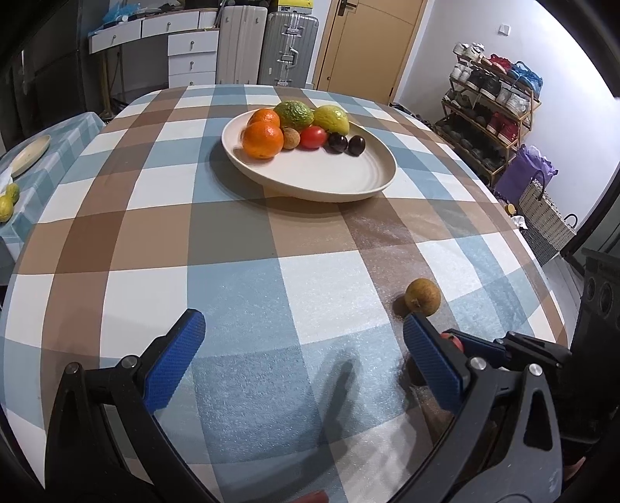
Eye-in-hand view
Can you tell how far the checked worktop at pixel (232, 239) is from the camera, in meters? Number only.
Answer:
0.169
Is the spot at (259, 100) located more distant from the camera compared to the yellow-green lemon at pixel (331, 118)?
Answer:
Yes.
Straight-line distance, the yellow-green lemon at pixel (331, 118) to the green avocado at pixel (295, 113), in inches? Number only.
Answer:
1.8
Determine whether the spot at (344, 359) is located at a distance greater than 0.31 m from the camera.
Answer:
No.
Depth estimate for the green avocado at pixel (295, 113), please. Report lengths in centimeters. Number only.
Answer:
25.0
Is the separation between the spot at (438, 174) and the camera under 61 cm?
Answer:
Yes.
